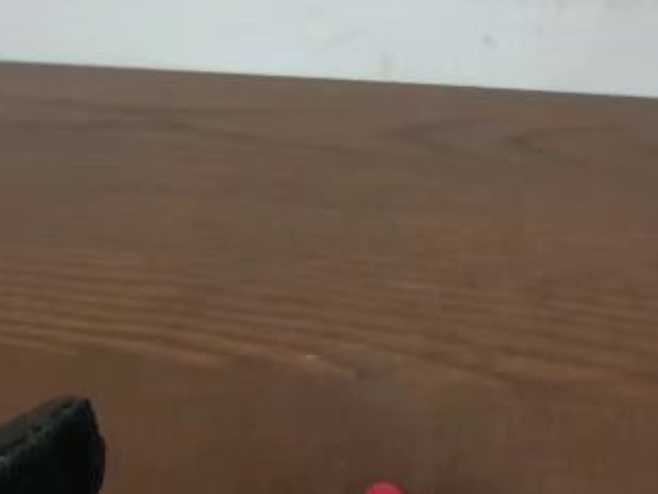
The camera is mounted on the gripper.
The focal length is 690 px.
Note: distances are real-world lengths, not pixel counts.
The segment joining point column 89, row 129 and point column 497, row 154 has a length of 13 inches.
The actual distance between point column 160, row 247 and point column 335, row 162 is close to 6 inches.
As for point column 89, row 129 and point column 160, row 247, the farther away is point column 89, row 129.
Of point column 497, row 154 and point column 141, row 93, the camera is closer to point column 497, row 154.
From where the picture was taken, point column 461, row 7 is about 22 inches away.
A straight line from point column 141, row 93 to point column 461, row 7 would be 11 inches long.
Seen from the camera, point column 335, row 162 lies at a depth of 20 inches.
